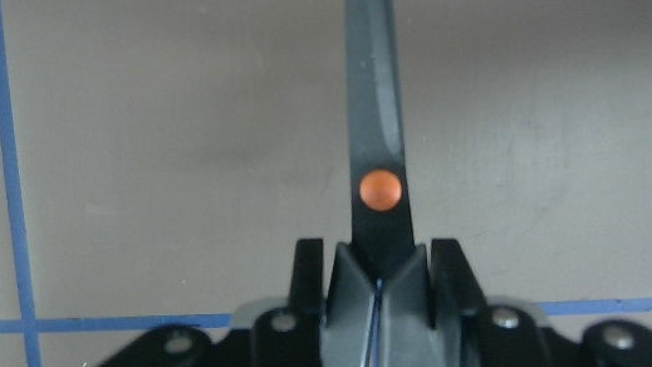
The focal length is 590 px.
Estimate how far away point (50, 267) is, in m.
0.394
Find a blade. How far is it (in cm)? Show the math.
Location: (382, 233)
Edge pixels: (347, 64), (396, 61)
Span in pixels = sqrt((396 - 347)^2 + (64 - 61)^2) = 49 px
Real span ≈ 1.3 cm
Distance = focal length * real span / span in pixels = 590 * 1.3 / 49 = 15.7 cm
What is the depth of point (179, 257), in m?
0.393
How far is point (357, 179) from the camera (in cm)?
15.2
